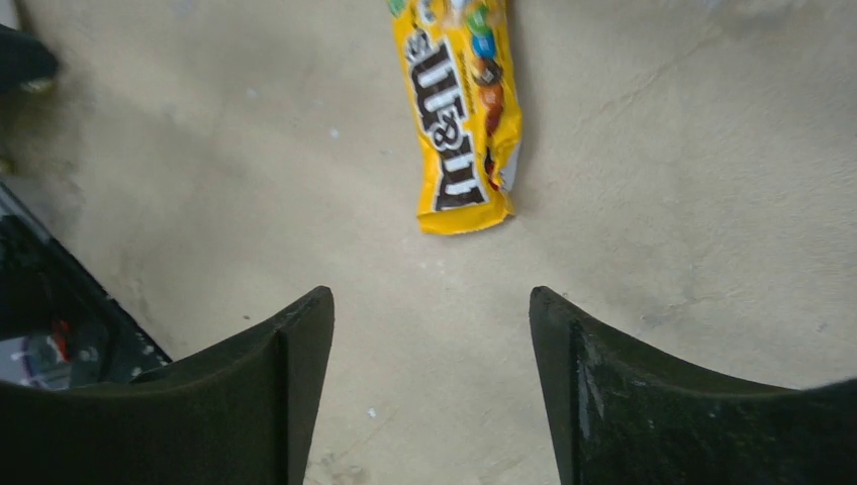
Could you estimate how far the packet at pixel [451, 39] is from the fingertips of the gripper?
109 millimeters
